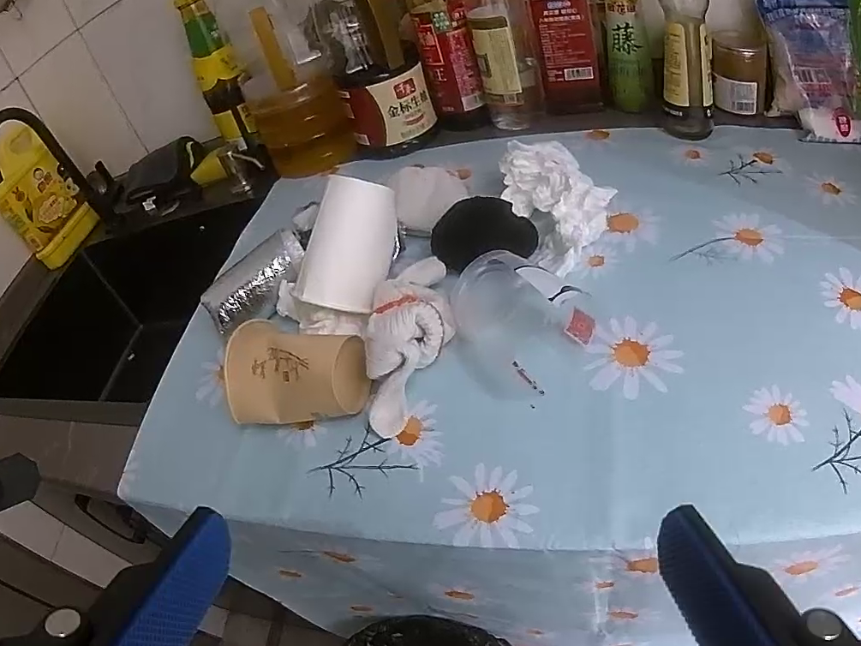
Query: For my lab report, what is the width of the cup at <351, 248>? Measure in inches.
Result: roughly 2.4 inches
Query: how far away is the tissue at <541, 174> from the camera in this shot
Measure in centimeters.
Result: Around 39.8 centimeters.
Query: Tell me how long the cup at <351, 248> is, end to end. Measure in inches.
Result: Somewhere around 3.6 inches.
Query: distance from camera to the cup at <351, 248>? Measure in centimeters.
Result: It's 35.1 centimeters away.
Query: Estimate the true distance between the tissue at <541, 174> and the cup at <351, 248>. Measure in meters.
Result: Somewhere around 0.167 meters.
